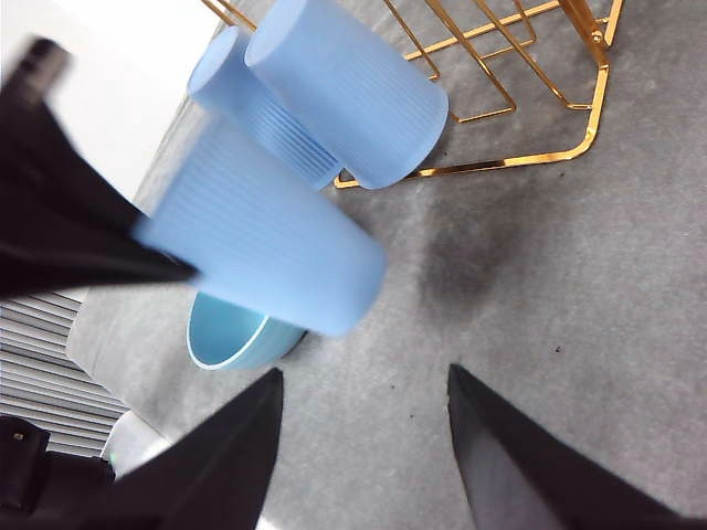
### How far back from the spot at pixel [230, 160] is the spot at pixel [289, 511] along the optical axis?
Taking the spot at pixel [230, 160] as the reference, the spot at pixel [289, 511] is farther away by 141 millimeters.

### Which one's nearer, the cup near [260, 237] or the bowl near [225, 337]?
In this photo, of the cup near [260, 237] and the bowl near [225, 337], the one closer to the camera is the cup.

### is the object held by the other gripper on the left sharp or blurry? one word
blurry

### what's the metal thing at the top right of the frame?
gold wire rack

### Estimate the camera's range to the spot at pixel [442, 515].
From the viewpoint of this photo, the spot at pixel [442, 515] is 256 millimeters away.

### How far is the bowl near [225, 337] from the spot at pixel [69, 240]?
Measured point to point, the bowl near [225, 337] and the spot at pixel [69, 240] are 253 millimeters apart.

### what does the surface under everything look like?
grey, concrete-like surface

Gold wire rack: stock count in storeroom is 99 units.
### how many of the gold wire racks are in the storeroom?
99 units

